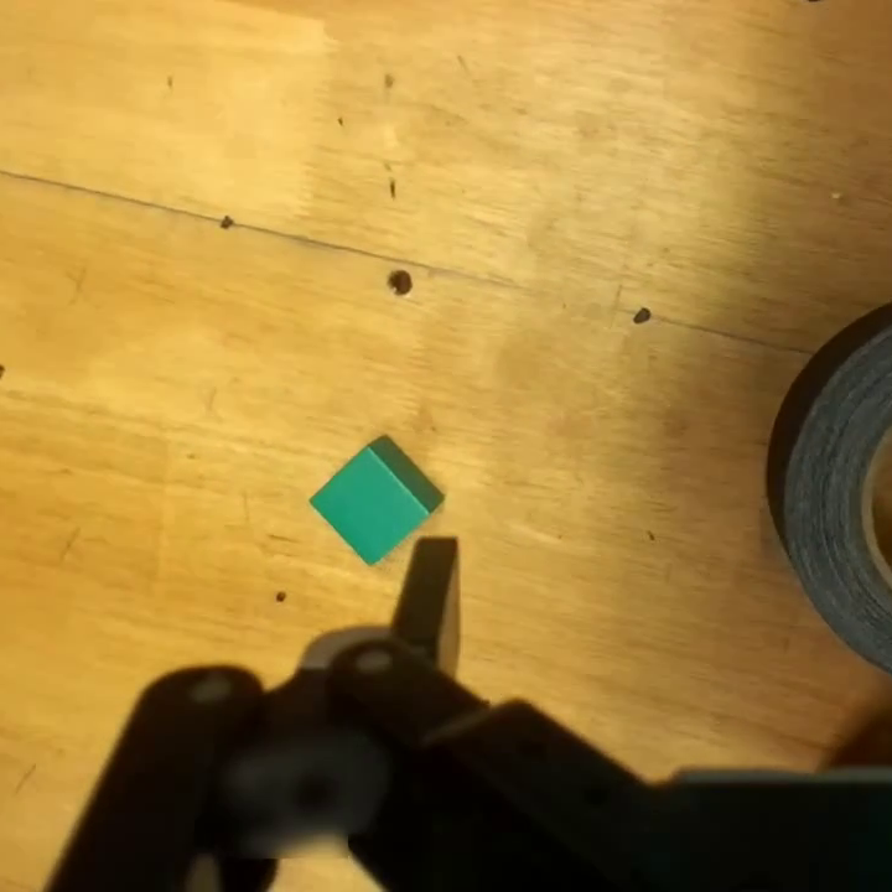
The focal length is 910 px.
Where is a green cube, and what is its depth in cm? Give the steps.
Location: (373, 501)
Opposite edges: (340, 535), (416, 464)
Span in the image = sqrt((416 - 340)^2 + (535 - 464)^2) = 104 px
Actual span ≈ 3.8 cm
Distance = focal length * actual span / span in the image = 910 * 3.8 / 104 = 33.2 cm
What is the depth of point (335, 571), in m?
0.36
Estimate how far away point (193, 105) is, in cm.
33.2
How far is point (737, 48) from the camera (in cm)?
30.4
